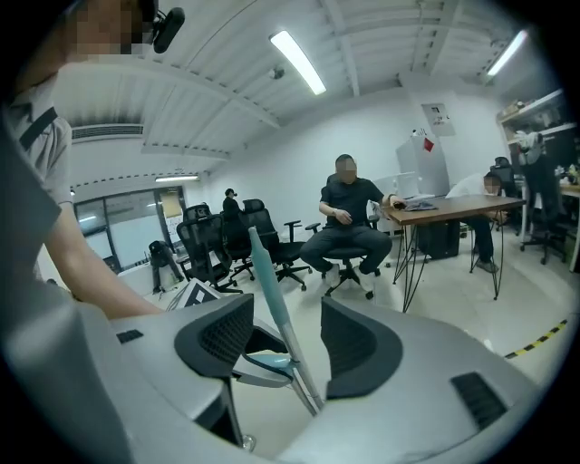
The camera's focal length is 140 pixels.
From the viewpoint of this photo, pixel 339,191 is 1.2 m away.
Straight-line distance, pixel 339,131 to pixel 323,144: 0.4 m.
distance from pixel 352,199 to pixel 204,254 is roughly 1.5 m
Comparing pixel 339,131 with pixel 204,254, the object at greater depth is pixel 339,131.
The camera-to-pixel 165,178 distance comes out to 2.6 m.
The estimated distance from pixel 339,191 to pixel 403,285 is 1.1 m.
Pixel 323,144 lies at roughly 2.2 m from the camera.
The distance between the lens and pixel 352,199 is 1.1 m.
